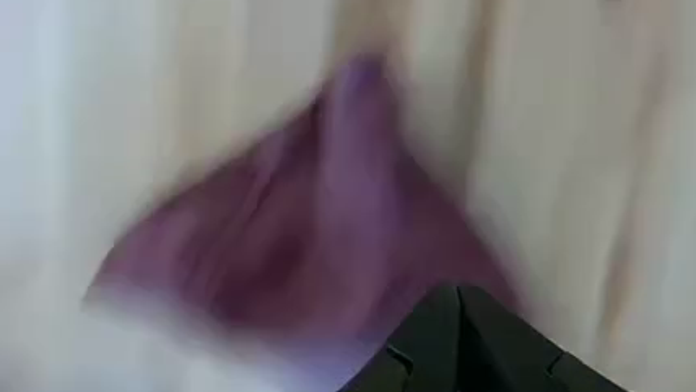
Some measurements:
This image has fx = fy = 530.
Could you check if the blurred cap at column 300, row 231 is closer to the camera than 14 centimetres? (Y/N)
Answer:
N
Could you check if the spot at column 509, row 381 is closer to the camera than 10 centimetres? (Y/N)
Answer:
Y
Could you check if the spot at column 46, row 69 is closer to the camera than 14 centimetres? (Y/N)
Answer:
N
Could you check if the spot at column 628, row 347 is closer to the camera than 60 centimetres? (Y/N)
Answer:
Y
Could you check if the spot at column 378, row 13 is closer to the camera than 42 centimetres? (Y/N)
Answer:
Y
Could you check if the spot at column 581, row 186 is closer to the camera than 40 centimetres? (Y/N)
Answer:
Y
